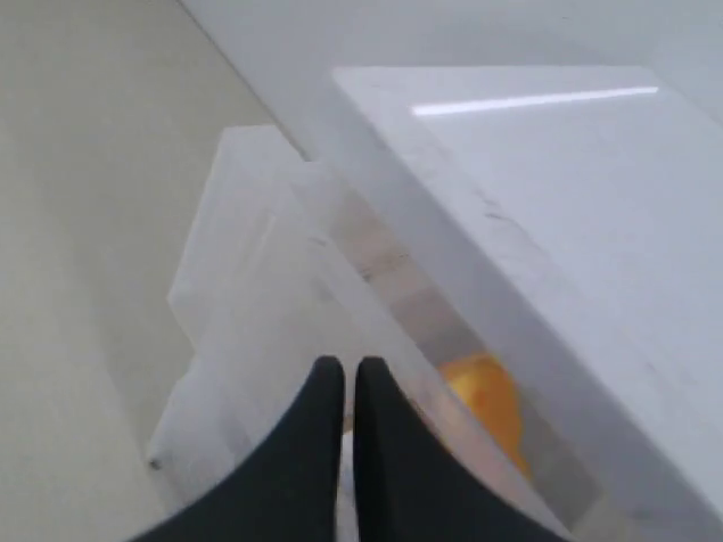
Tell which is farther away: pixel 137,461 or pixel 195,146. pixel 195,146
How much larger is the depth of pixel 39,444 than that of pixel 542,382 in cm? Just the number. 16.3
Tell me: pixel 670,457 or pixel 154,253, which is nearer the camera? pixel 670,457
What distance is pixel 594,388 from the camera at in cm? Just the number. 12.1
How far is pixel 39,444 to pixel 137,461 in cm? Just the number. 4.9
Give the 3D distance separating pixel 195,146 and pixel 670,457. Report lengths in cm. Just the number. 47.2
